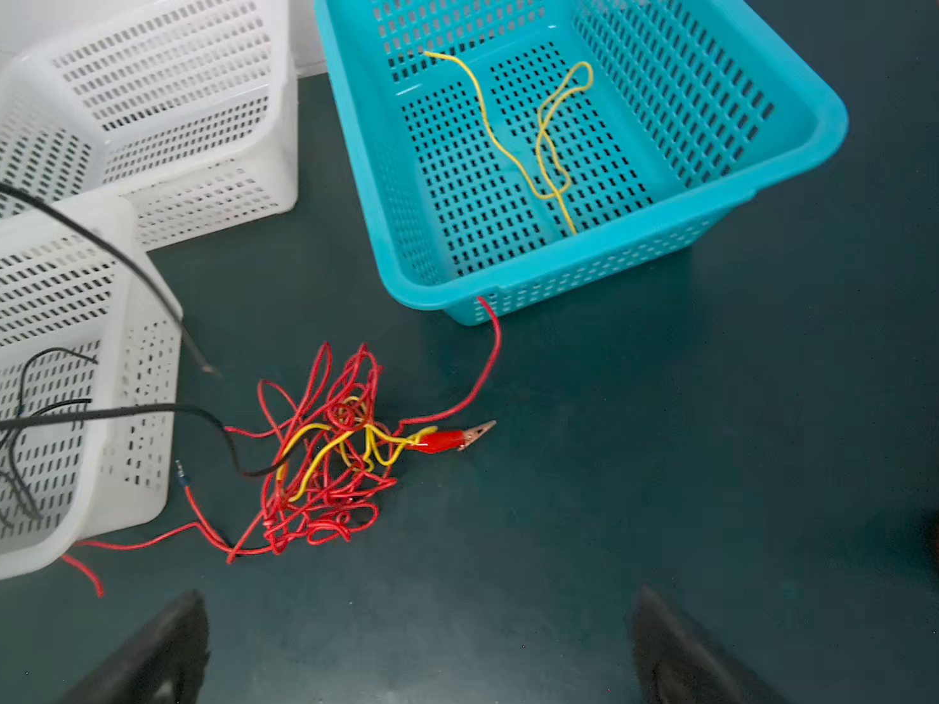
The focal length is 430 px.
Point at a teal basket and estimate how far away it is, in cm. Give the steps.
Location: (836, 111)
Endpoints: (350, 162), (823, 162)
Apparent size = 823 - 350 = 473 px
Actual size ≈ 26.6 cm
Depth = focal length · actual size / apparent size = 430 · 26.6 / 473 = 24.2 cm
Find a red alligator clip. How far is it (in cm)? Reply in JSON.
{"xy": [453, 438], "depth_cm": 30.2}
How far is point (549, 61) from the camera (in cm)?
42.8
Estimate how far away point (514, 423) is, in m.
0.310
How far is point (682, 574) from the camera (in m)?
0.253
